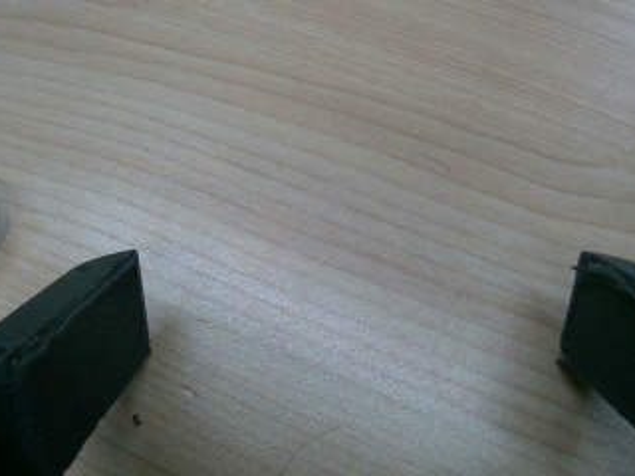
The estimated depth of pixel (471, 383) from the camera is 3.6 inches.
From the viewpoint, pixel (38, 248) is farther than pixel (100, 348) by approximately 1.5 inches.
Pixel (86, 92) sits 5.1 inches from the camera.
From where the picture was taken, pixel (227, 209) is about 4.4 inches away.
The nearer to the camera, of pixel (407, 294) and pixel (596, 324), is pixel (596, 324).
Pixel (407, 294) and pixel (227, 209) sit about 2.0 inches from each other.
